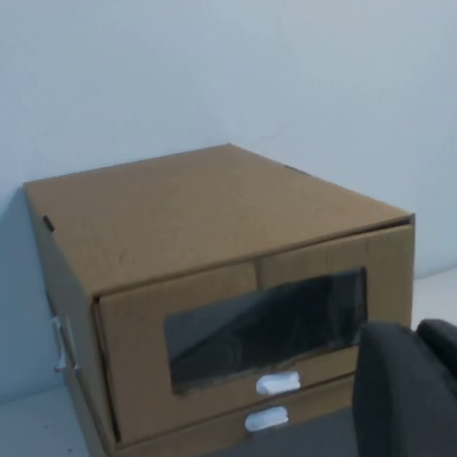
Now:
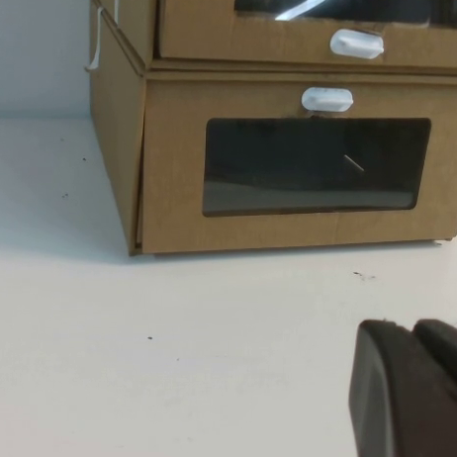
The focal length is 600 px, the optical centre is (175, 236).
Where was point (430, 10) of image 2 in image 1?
[328, 335]
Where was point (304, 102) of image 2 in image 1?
[247, 427]
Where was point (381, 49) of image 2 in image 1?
[297, 382]
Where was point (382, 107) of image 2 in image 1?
[312, 409]
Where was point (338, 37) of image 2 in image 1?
[261, 383]
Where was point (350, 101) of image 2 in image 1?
[285, 417]
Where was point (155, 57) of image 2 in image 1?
[118, 442]
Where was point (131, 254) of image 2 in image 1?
out of view
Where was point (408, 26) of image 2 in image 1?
[313, 354]
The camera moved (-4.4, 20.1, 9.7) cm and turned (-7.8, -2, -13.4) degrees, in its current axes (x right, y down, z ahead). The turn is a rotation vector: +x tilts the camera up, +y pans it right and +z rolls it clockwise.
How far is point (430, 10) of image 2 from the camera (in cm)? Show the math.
Match in image 1: (328, 335)
Lens distortion: small
Corrected for the turn = (328, 335) rotated by (7.8, 2, 13.4) degrees = (330, 288)
Shift in y = 288 − 10 = 278 px
Pixels from centre = 288 − 236 = 52 px
Depth = (focal length × move down − pixels from centre × move ahead) / shift = (600 × 20.1 − 52 × 9.7) / 278 = (12060 − 504.4) / 278 = 11555.6 / 278 = 41.6 cm
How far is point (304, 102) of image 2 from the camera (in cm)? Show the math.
Match in image 1: (247, 427)
Lens distortion: small
Corrected for the turn = (247, 427) rotated by (7.8, 2, 13.4) degrees = (230, 355)
Shift in y = 355 − 102 = 253 px
Pixels from centre = 355 − 236 = 119 px
Depth = (focal length × move down − pixels from centre × move ahead) / shift = (600 × 20.1 − 119 × 9.7) / 253 = (12060 − 1154.3) / 253 = 10905.7 / 253 = 43.1 cm
